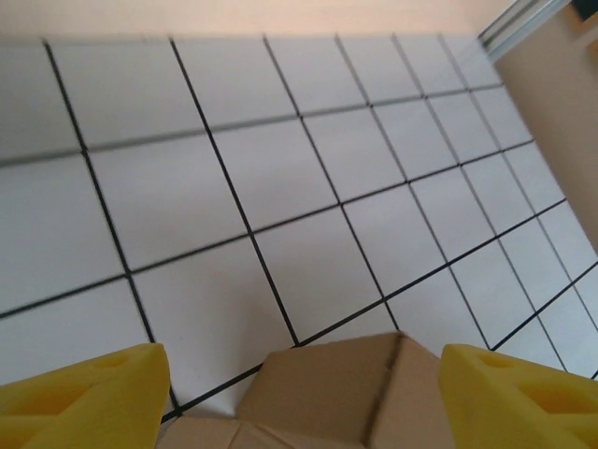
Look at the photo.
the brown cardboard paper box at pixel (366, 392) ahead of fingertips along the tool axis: 4 centimeters
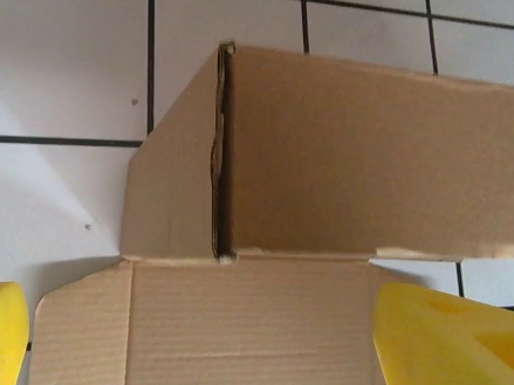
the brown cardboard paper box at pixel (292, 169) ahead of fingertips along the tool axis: 2 centimeters
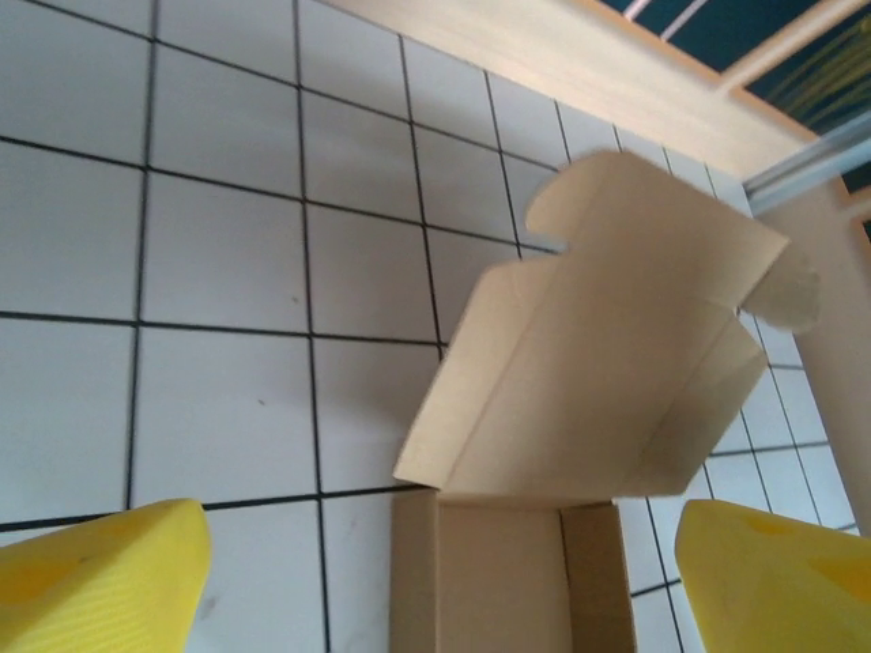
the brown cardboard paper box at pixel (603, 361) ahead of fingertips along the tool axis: 18 centimeters
